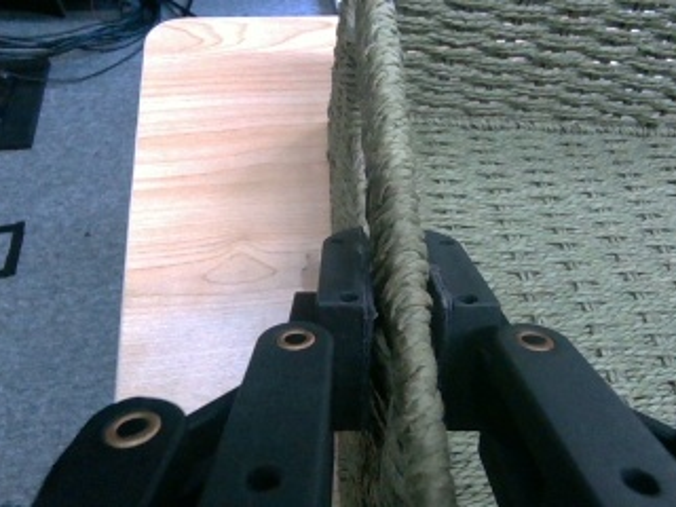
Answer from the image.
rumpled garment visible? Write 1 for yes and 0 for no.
0

I'm trying to figure out if the spot at pixel x=98, y=151 or the basket at pixel x=581, y=159 is closer to the camera. Which?
basket at pixel x=581, y=159

